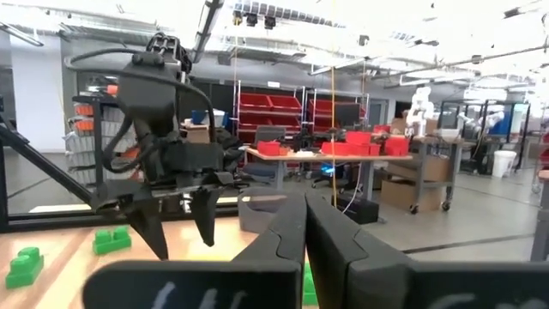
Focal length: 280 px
Measured from the camera, the point at (318,150) is 2.92m away.
The distance of the point at (437,239) from the point at (55,15) is about 5.89m.
Of the point at (361,24) and the point at (290,245), the lower depth value goes to the point at (290,245).
